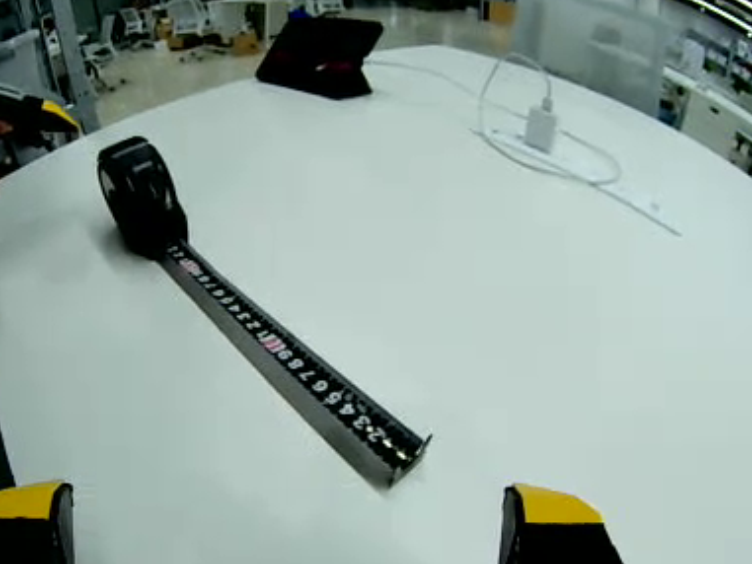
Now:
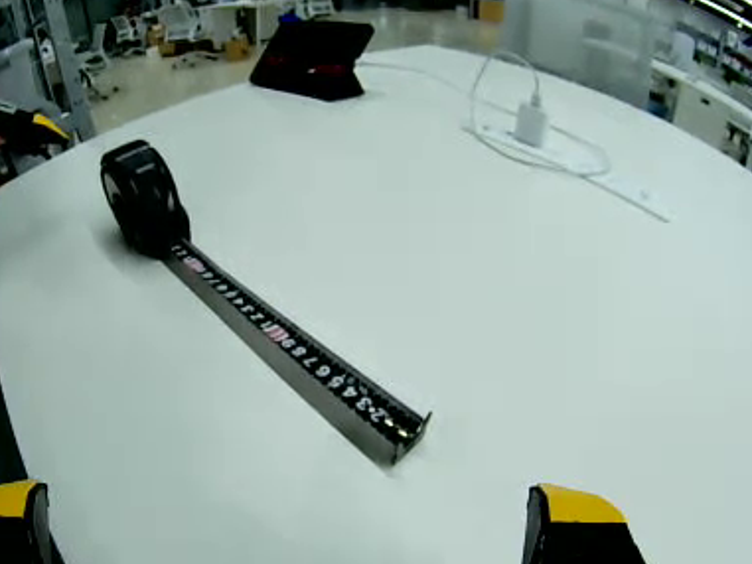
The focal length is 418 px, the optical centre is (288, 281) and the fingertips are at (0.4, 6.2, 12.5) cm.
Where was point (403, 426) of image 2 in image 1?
[402, 447]
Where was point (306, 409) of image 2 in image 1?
[303, 425]
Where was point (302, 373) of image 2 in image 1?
[299, 387]
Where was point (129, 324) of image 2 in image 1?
[122, 327]
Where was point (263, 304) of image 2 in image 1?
[260, 312]
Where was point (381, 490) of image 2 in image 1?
[377, 511]
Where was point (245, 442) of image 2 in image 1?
[238, 458]
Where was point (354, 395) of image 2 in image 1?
[351, 413]
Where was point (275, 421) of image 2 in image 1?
[269, 436]
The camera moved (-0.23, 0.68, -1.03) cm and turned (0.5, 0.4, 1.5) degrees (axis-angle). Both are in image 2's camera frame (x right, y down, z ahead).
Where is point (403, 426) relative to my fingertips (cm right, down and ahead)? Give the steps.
Same point in image 1: (402, 447)
Lens distortion: too large to triangulate
Depth ≈ 18.6 cm
Right of the camera ≈ 5.5 cm
Down from the camera ≈ 6.9 cm
From the fingertips = (right, down, depth) - fingertips = (5.5, 6.9, 18.6) - (0.4, 6.2, 12.5) = (5.1, 0.7, 6.1) cm
Would closing now pinch that exact spot? no
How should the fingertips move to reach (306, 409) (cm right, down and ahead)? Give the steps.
Same point in image 1: (303, 425)
Lens distortion: small
Corrected for the turn = (303, 425) rotated by (-0.5, -0.4, -1.5) degrees = (304, 429)
Shift in y = 429 - 409 = 20 px
Pixels from centre = 429 - 281 = 148 px
Depth = (focal length × move down - pixels from centre × move ahead) / shift = (418 × 0.68 - 148 × (-1.03)) / 20 = (284.24 - (-152.44)) / 20 = 436.68 / 20 = 21.8 cm
Right of the camera ≈ 1.0 cm
Down from the camera ≈ 6.9 cm
From the fingertips = (right, down, depth) - fingertips = (1.0, 6.9, 21.8) - (0.4, 6.2, 12.5) = (0.6, 0.7, 9.3) cm
Would closing now pinch that exact spot? no
